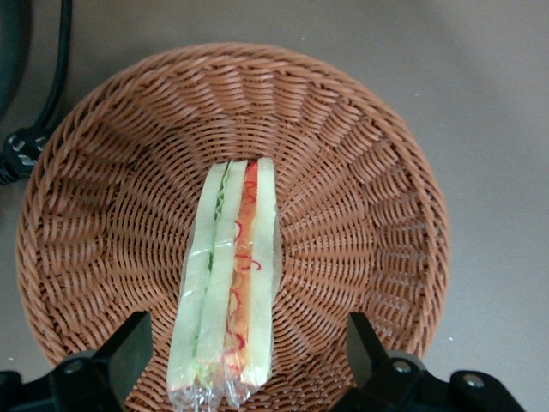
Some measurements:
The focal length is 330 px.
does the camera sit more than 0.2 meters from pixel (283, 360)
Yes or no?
yes

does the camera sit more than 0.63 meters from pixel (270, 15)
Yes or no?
no

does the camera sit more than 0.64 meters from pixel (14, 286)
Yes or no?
no

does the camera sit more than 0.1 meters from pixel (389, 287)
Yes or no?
yes

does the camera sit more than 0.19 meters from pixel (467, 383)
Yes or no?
no

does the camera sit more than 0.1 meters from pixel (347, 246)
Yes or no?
yes

